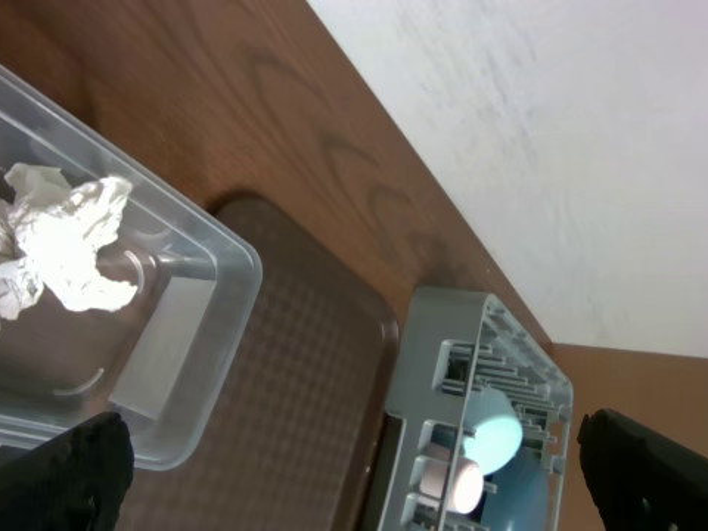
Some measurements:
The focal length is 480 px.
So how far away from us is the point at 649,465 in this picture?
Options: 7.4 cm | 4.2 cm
7.4 cm
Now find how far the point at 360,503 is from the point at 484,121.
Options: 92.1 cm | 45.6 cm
45.6 cm
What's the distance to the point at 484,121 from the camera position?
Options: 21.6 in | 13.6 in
21.6 in
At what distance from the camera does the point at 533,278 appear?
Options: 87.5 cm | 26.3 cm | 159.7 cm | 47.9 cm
87.5 cm
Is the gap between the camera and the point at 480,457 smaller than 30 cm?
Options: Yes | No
No
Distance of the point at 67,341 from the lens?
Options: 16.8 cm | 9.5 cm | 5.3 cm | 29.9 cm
29.9 cm
